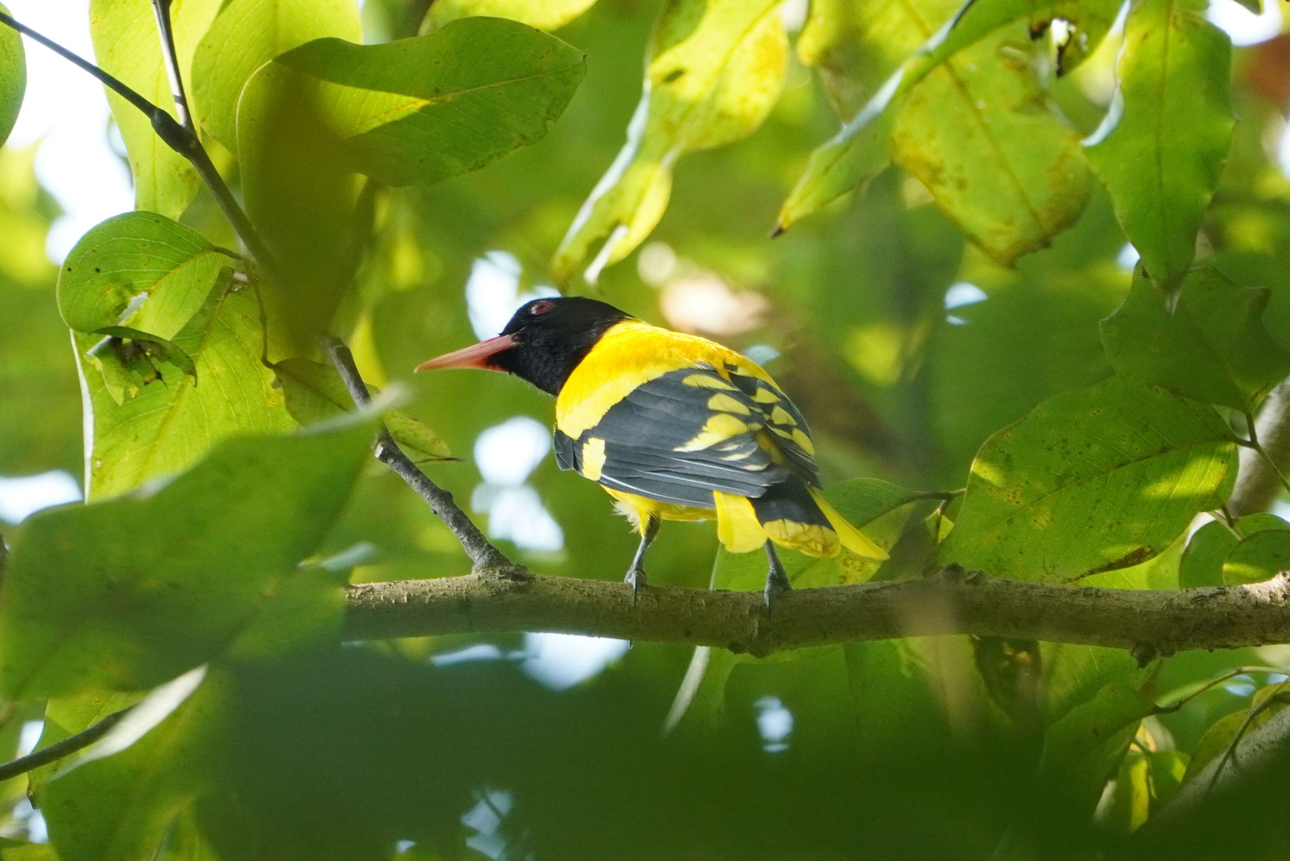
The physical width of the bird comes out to 0.11 meters.
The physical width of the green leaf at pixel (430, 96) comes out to 0.04 meters.
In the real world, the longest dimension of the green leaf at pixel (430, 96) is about 0.10 meters.
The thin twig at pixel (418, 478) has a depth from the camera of 0.52 meters.
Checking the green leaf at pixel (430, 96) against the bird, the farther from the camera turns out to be the bird.
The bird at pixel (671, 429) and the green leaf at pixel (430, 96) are 0.22 meters apart.
